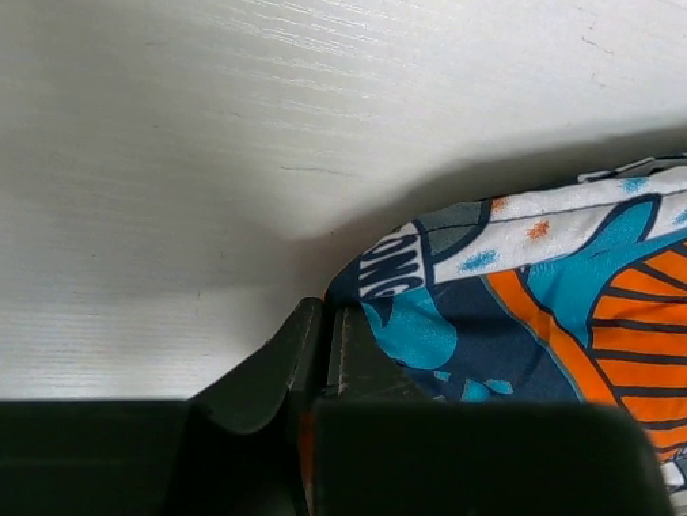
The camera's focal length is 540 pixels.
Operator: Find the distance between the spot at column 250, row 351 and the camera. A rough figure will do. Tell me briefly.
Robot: Around 18 cm.
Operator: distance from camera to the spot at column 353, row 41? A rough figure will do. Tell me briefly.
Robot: Around 11 cm.
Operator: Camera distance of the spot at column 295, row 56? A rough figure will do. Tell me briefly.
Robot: About 11 cm from the camera.
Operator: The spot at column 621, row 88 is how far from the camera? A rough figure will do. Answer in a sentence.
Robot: It's 14 cm away.
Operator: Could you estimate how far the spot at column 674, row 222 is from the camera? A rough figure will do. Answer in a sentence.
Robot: That's 14 cm.
